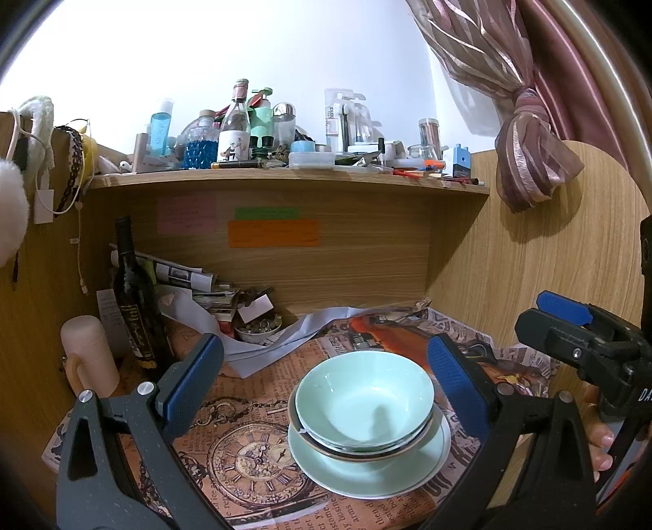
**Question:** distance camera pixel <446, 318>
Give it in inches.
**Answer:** Close to 23.0 in.

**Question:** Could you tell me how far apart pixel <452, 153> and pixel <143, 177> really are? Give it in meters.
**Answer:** 0.588 m or so.

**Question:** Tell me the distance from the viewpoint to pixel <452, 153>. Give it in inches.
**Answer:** 18.4 in.

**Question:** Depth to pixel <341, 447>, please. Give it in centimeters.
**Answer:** It's roughly 17.4 cm from the lens.

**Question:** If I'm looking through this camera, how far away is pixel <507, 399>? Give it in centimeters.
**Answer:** That's 5.6 cm.

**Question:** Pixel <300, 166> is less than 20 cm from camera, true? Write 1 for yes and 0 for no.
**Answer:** 0

